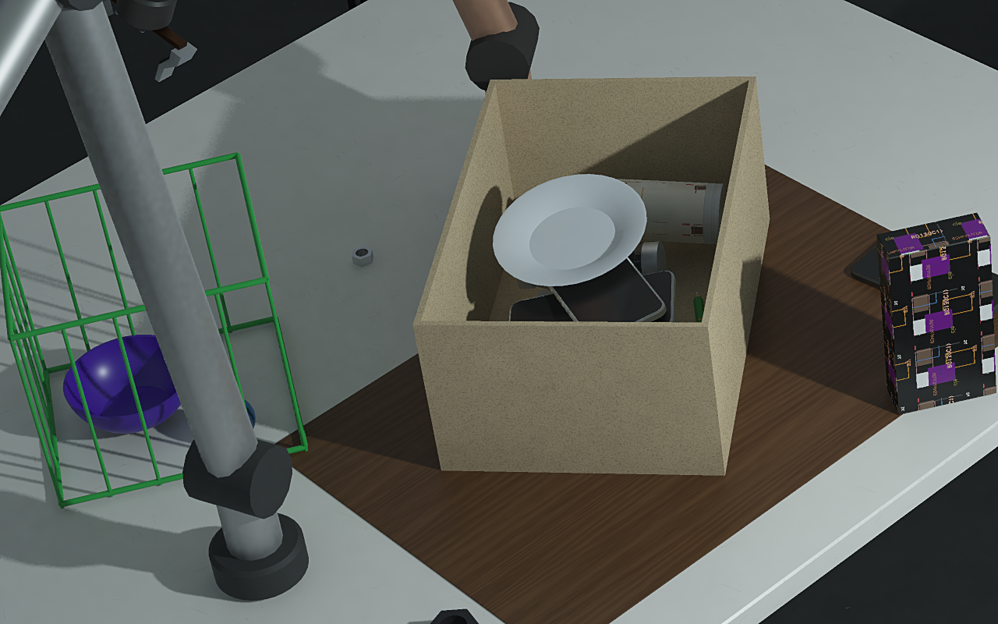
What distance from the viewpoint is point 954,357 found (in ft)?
8.47

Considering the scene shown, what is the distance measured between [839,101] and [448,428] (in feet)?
2.16

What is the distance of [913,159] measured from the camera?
9.568ft

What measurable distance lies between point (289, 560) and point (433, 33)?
88.4cm

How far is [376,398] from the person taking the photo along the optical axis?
2.73 meters

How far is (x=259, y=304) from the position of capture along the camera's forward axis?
9.427 feet

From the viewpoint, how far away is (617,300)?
2.61 metres

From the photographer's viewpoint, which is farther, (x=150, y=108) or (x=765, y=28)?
(x=150, y=108)

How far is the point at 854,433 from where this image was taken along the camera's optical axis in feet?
8.53

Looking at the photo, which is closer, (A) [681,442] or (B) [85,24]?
(B) [85,24]

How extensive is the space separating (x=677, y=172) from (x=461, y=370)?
15.86 inches

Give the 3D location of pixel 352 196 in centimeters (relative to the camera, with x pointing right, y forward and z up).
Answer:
(-15.1, 299.8, 12.0)

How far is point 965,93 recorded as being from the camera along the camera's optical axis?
2995 mm

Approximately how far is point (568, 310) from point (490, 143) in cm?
25.0

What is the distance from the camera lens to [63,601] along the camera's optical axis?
8.426ft

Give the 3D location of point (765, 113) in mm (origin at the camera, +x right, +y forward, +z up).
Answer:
(277, 3015, 206)

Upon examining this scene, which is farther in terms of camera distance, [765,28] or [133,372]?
[765,28]
